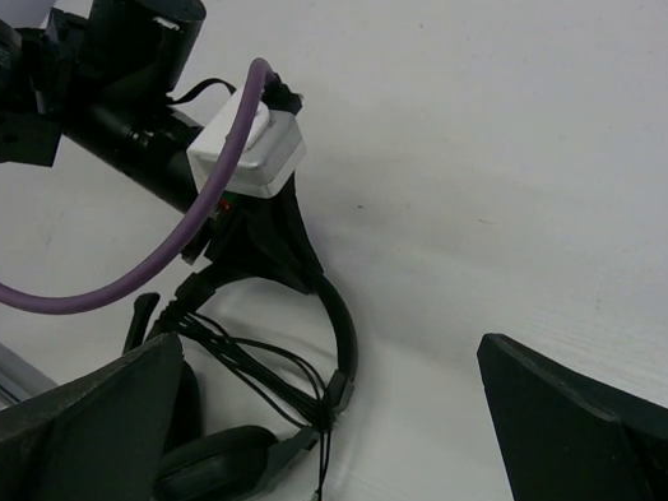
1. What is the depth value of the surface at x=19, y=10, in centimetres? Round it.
73 cm
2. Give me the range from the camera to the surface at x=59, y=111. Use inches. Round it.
11 in
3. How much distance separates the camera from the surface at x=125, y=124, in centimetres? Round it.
30 cm
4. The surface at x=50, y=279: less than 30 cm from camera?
no
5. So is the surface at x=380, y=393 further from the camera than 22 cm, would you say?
yes
